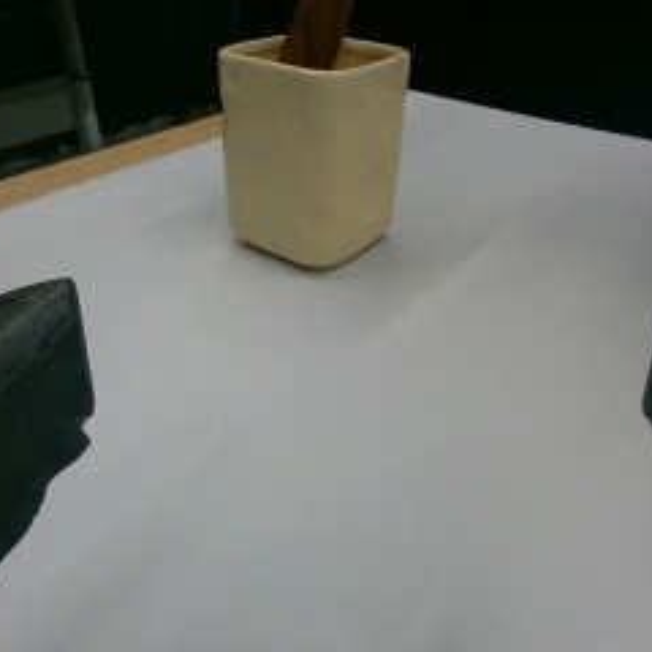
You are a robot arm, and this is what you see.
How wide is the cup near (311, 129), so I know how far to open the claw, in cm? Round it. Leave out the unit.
10

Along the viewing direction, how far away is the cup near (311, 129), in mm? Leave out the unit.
288

